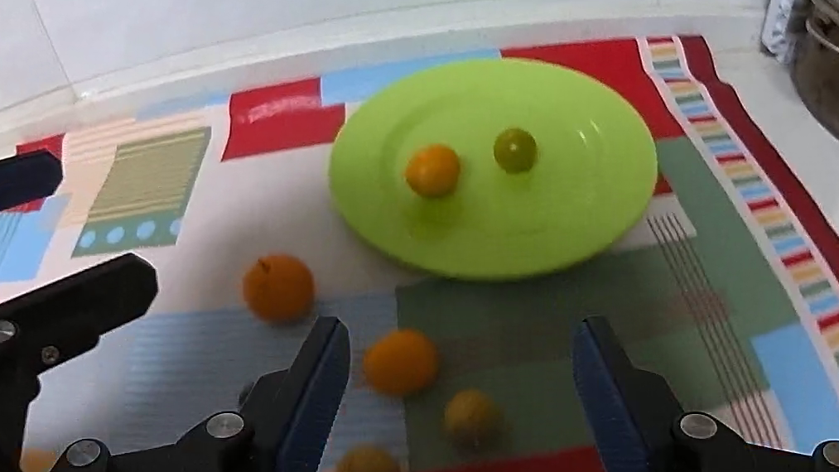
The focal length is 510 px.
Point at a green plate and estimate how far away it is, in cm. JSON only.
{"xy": [542, 219], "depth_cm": 30.2}
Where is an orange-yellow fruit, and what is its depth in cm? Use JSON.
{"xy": [400, 365], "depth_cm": 22.1}
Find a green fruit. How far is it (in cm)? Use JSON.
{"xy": [515, 145], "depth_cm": 32.5}
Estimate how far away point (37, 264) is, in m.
0.30
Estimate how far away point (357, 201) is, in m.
0.31
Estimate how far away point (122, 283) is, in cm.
10.6
